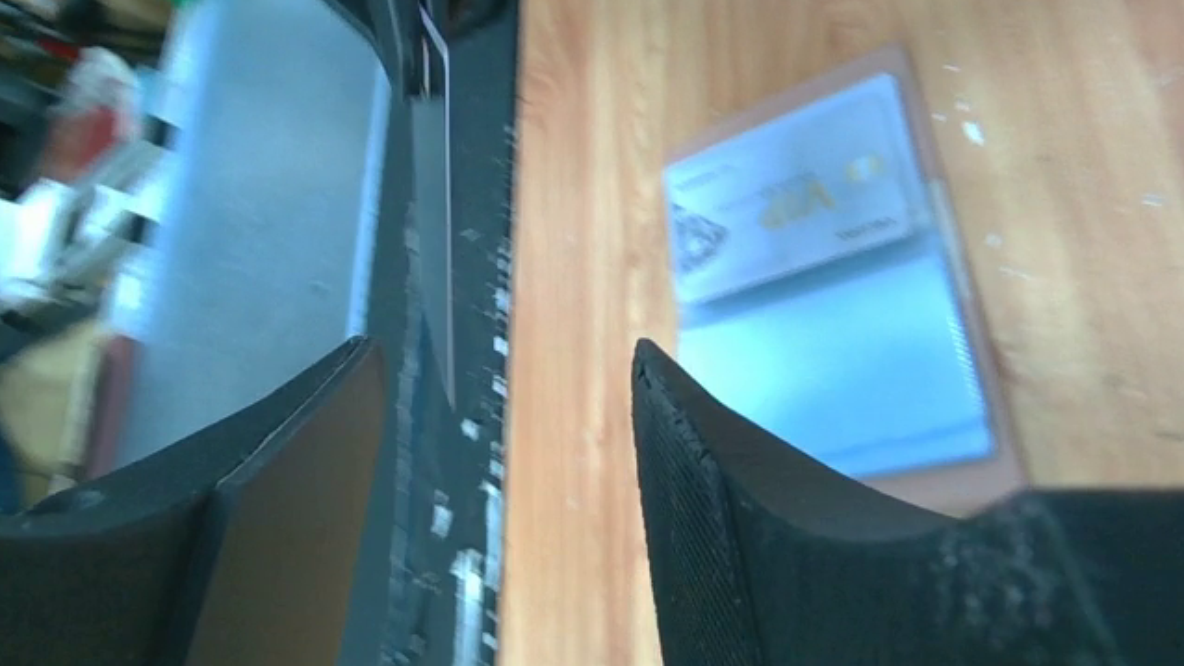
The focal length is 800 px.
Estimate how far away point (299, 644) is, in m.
0.097
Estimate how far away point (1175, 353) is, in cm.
20.5
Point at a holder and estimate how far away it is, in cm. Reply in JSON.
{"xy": [837, 305], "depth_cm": 26.1}
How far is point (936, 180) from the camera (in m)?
0.262
